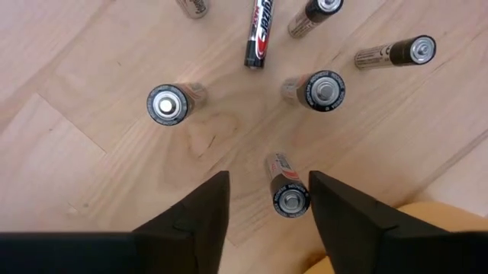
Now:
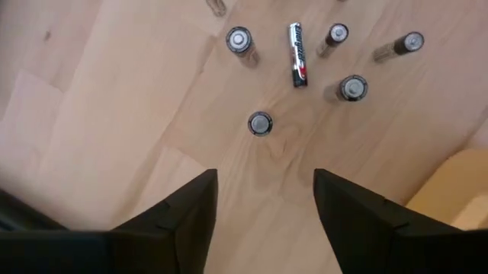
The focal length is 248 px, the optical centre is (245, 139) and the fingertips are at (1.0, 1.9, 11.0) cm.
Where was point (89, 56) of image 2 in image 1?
out of view
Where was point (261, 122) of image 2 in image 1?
[170, 102]
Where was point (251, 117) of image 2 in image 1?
[155, 91]
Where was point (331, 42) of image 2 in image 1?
[314, 13]
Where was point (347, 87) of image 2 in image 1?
[316, 86]
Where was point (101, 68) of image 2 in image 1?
out of view
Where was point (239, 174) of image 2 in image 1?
[140, 165]
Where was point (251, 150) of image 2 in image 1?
[163, 135]
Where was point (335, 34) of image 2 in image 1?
[324, 1]
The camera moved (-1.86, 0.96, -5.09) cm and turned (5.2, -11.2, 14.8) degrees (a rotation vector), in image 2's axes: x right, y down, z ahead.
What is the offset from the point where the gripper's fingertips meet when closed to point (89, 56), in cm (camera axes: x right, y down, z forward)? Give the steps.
Match in image 1: out of view, so can't triangulate
Depth: about 19.0 cm
Right of the camera: about -12.1 cm
Down from the camera: about -6.4 cm
Offset = (right, down, depth) - fingertips = (-12.1, -6.4, 19.0) - (1.0, 1.9, 11.0) = (-13.1, -8.3, 8.0) cm
Would closing now pinch that exact spot? no
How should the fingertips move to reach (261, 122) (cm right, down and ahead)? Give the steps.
Match in image 1: (170, 102)
Lens distortion: small
With the camera's turn undone = (170, 102) rotated by (-5.2, 11.2, -14.8) degrees = (217, 139)
Disparity in x = 217 - 261 = -44 px
Pixels from centre = 217 - 245 = -28 px
Depth = (focal length * move right - pixels from centre * move ahead) / disparity = (248 * (-1.86) - (-28) * (-5.09)) / (-44) = (-461.28 - 142.52) / (-44) = -603.8 / (-44) = 13.7 cm
Right of the camera = (x - centre x) * depth / focal length = (261 - 245) * 13.7 / 248 = 0.9 cm
Down from the camera = (y - centre y) * depth / focal length = (122 - 139) * 13.7 / 248 = -0.9 cm
Offset = (right, down, depth) - fingertips = (0.9, -0.9, 13.7) - (1.0, 1.9, 11.0) = (-0.1, -2.8, 2.7) cm
Would closing now pinch that exact spot? no
